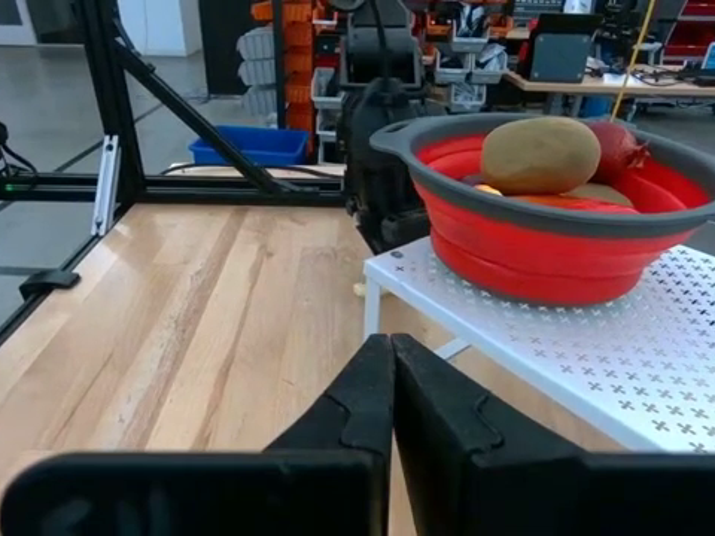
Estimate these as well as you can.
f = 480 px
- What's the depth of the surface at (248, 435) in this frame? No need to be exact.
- Roughly 378 mm.
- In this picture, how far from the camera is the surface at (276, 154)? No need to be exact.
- Close to 2299 mm.
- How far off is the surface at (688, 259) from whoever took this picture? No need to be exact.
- I'd estimate 364 mm.
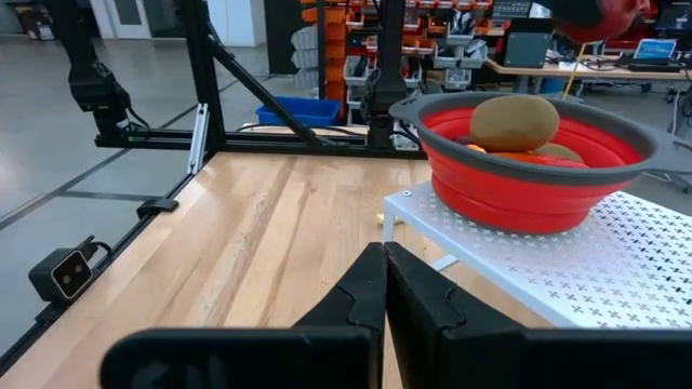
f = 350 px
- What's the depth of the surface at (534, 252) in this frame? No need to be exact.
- Roughly 277 mm.
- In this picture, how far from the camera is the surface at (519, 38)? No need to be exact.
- Close to 1998 mm.
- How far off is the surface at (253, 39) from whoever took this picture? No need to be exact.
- I'd estimate 5402 mm.
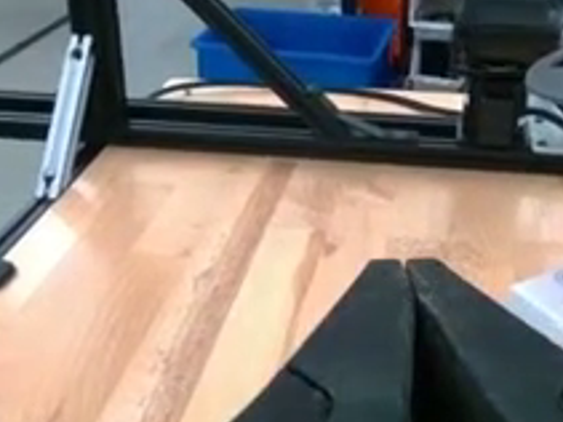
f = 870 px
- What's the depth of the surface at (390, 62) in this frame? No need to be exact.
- Roughly 2493 mm.
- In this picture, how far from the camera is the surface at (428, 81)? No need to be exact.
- Close to 2381 mm.
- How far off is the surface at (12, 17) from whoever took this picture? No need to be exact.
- I'd estimate 3893 mm.
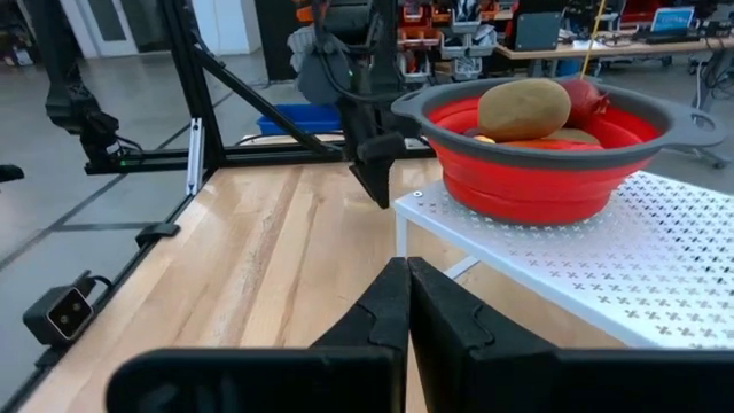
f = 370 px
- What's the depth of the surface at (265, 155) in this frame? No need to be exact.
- Roughly 773 mm.
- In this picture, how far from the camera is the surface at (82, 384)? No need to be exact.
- Close to 353 mm.
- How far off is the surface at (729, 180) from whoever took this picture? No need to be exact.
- I'd estimate 2237 mm.
